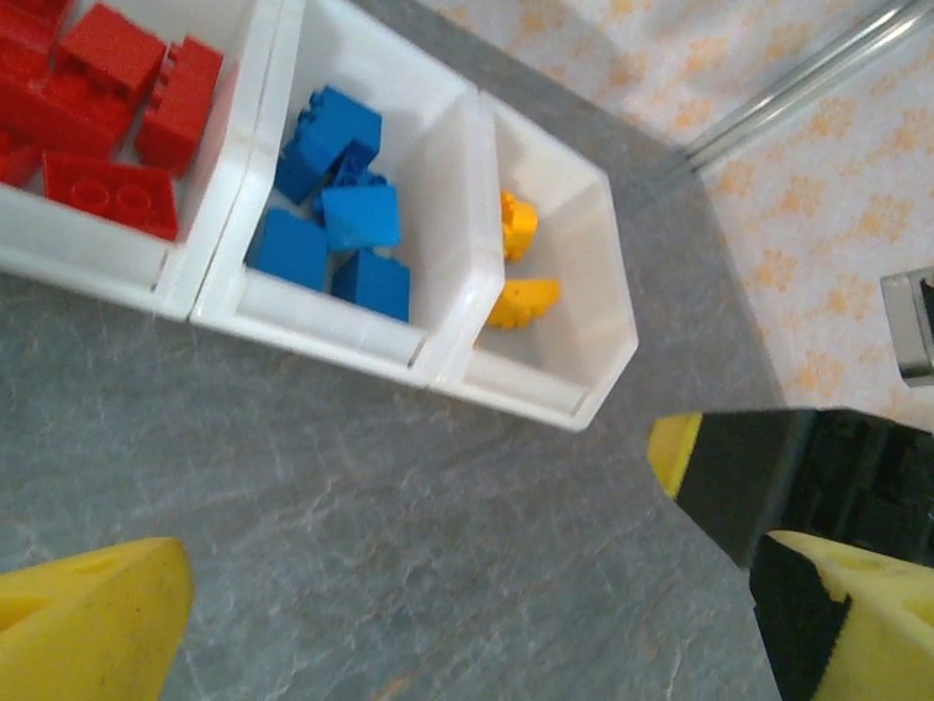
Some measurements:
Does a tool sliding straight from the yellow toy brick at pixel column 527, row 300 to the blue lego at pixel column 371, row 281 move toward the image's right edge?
No
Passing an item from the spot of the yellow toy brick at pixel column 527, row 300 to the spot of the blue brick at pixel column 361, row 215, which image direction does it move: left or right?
Left
